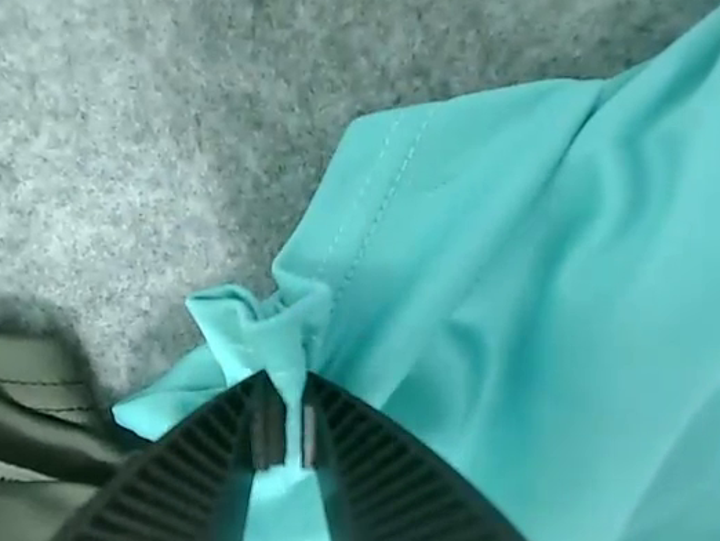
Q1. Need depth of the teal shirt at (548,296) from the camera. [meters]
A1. 0.145 meters

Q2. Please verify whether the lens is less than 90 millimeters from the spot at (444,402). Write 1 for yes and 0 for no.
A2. 0

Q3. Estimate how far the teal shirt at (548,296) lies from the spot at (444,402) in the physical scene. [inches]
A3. 1.3 inches

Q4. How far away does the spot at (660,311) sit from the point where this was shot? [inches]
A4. 5.5 inches

